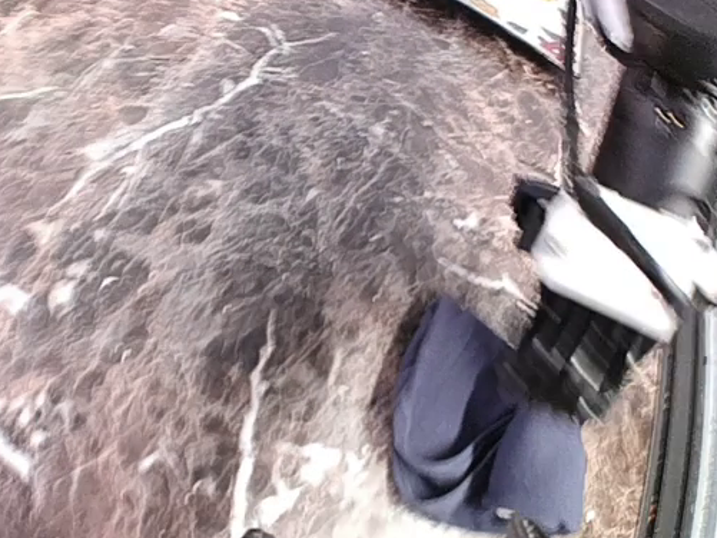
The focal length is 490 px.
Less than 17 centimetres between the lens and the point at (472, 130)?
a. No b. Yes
a. No
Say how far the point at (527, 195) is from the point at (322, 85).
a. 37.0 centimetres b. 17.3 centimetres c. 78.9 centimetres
b. 17.3 centimetres
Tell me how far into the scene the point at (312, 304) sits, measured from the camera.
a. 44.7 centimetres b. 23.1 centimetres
b. 23.1 centimetres
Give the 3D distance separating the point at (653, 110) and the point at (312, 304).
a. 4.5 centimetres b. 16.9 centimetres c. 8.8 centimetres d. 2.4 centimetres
b. 16.9 centimetres
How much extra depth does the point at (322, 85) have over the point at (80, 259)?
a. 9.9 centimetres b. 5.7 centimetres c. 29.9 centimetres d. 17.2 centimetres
a. 9.9 centimetres
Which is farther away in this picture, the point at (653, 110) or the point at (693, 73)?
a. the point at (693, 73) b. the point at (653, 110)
b. the point at (653, 110)
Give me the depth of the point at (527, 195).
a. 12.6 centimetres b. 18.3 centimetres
b. 18.3 centimetres
